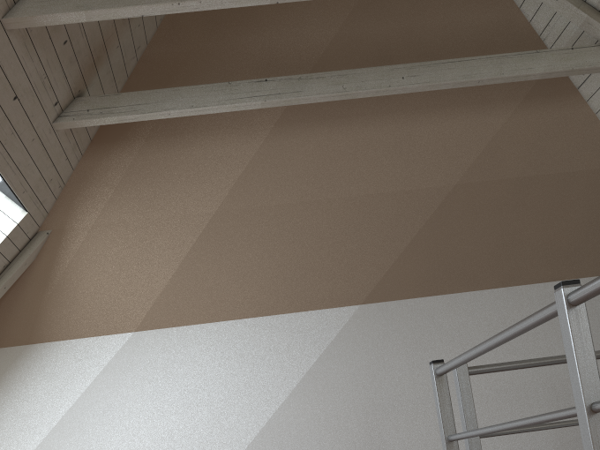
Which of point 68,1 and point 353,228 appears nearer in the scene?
point 68,1

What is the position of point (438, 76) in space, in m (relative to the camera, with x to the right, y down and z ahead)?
(0.48, -0.51, 2.91)

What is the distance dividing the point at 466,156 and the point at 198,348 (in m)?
1.38

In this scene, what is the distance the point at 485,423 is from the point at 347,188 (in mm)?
1185

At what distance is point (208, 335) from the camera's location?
11.0 ft

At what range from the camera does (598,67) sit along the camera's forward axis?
9.79ft

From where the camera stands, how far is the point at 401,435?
3.29 m

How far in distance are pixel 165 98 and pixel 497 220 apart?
1.53m

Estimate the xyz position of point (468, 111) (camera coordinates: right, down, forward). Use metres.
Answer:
(0.67, -0.44, 3.28)

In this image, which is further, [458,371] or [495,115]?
[495,115]

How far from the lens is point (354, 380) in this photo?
335cm

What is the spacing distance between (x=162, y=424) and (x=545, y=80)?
6.88 feet

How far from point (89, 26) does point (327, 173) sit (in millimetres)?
1120

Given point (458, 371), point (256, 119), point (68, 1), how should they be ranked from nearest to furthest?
1. point (458, 371)
2. point (68, 1)
3. point (256, 119)

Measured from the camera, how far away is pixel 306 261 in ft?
11.0

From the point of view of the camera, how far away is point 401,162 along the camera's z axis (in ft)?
10.8

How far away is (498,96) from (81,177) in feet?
5.54

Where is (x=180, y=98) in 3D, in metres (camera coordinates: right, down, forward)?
(-0.42, -0.43, 2.80)

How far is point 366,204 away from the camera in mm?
3330

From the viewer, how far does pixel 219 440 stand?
3212 mm

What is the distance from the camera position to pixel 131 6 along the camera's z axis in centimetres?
220

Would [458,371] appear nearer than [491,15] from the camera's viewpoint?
Yes

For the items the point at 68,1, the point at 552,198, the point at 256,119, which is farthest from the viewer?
the point at 552,198
